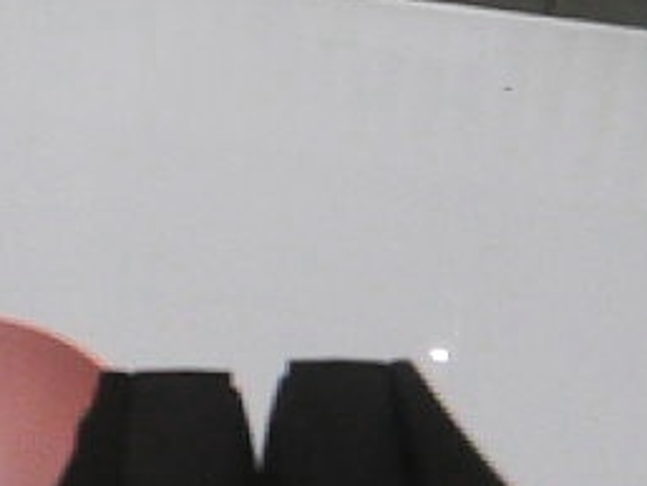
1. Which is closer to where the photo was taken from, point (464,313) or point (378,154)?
point (464,313)
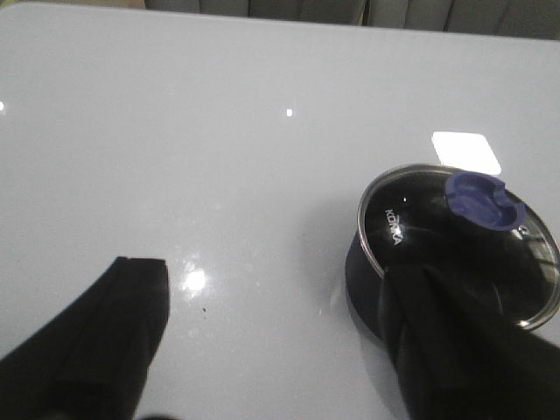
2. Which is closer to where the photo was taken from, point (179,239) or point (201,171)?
point (179,239)
